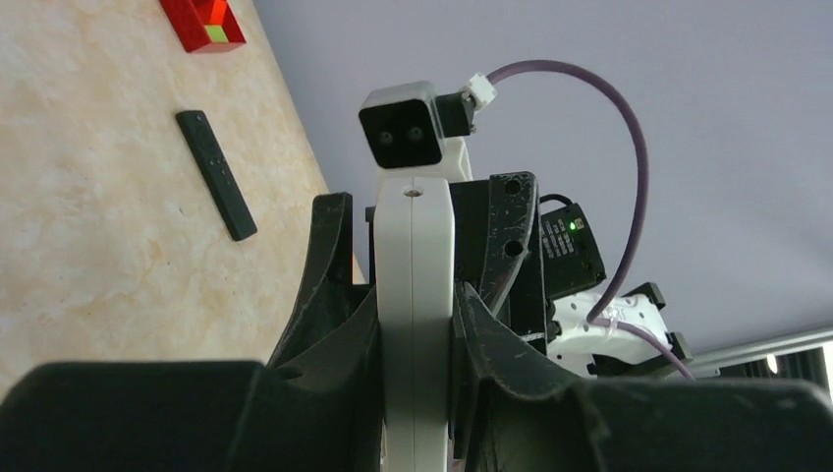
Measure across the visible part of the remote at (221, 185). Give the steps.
Physical span ≈ 14.9 cm
Edge pixels: (187, 110), (246, 237)
Apparent span = √((246 - 187)² + (237 - 110)²) = 140 px
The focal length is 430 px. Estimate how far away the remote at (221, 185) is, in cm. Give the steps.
Depth = focal length · physical span / apparent span = 430 · 14.9 / 140 = 45.8 cm
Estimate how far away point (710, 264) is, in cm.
78.8
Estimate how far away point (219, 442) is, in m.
0.030
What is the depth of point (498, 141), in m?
0.777
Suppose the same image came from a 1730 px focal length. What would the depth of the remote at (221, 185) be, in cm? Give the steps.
Depth = focal length · physical span / apparent span = 1730 · 14.9 / 140 = 184.1 cm
